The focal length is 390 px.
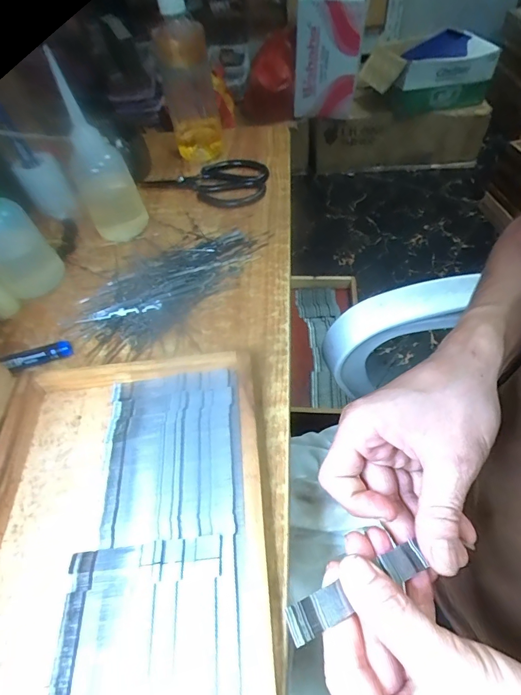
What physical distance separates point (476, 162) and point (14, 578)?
2302 millimetres

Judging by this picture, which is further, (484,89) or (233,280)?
(484,89)

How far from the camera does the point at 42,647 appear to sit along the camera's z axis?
0.772ft

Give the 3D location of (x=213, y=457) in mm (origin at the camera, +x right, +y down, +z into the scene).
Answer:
(-36, 83, 295)

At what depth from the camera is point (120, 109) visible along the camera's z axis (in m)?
1.832

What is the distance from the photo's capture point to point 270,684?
21.5 centimetres

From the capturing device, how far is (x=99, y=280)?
440 millimetres

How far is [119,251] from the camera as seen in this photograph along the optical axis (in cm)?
46.2

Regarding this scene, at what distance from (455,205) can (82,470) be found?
182.5cm

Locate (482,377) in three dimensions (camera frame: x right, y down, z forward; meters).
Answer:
(0.133, 0.018, 0.233)

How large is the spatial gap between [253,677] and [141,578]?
8.7 cm

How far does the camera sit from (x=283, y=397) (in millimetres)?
330

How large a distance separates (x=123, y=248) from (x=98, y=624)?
1.227ft

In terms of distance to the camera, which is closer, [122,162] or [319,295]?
[122,162]

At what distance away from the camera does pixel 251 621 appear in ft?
0.760

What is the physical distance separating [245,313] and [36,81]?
1.118ft

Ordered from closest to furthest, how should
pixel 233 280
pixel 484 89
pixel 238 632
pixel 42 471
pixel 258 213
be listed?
pixel 238 632
pixel 42 471
pixel 233 280
pixel 258 213
pixel 484 89

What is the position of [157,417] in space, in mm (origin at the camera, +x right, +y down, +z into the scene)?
(-86, 58, 321)

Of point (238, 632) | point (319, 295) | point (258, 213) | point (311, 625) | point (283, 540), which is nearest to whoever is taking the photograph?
point (311, 625)

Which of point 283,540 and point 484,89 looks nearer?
point 283,540

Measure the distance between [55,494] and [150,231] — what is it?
12.24 inches

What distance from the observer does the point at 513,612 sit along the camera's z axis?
0.267 meters

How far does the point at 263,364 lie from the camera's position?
13.89 inches
